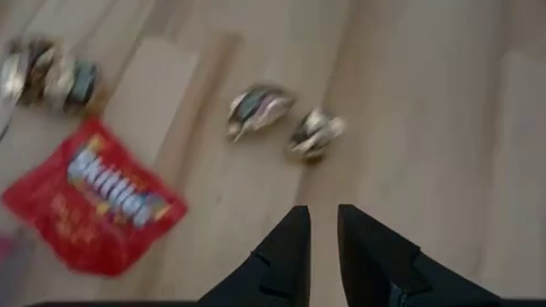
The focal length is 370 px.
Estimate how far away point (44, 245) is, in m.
0.209
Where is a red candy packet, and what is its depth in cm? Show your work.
Pixel: (94, 201)
Opposite edges: (48, 158), (145, 251)
Size in pixels = √((145 − 48)² + (251 − 158)²) = 134 px
Actual size ≈ 8.0 cm
Distance from the camera = focal length × actual size ÷ size in pixels = 370 × 8.0 ÷ 134 = 22.1 cm
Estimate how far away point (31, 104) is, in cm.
22.5
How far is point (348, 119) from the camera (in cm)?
26.4
